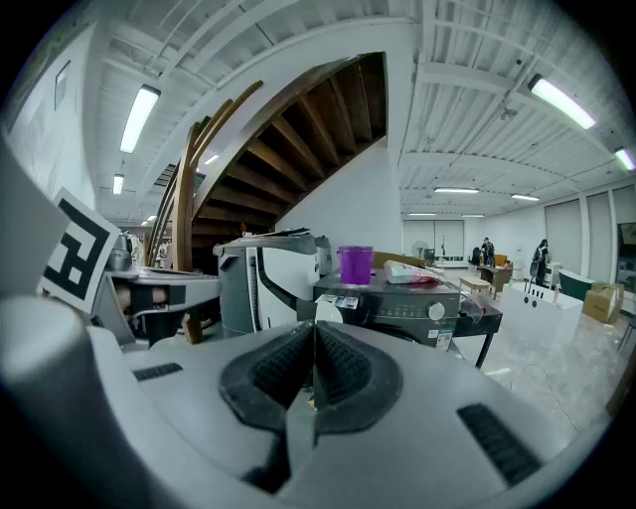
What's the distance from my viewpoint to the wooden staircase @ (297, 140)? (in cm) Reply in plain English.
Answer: From the lens, the wooden staircase @ (297, 140) is about 124.2 cm away.
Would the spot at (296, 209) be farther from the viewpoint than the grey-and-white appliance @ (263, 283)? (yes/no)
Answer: Yes.
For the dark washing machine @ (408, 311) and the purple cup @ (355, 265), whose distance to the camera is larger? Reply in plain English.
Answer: In terms of distance to the camera, between the dark washing machine @ (408, 311) and the purple cup @ (355, 265) the larger belongs to the purple cup.
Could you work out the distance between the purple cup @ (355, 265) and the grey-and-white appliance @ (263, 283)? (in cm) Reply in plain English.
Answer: The purple cup @ (355, 265) and the grey-and-white appliance @ (263, 283) are 53.8 cm apart.
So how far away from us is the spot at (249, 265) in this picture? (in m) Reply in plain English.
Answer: From the viewpoint of this photo, the spot at (249, 265) is 0.855 m away.
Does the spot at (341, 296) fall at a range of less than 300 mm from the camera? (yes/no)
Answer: No.
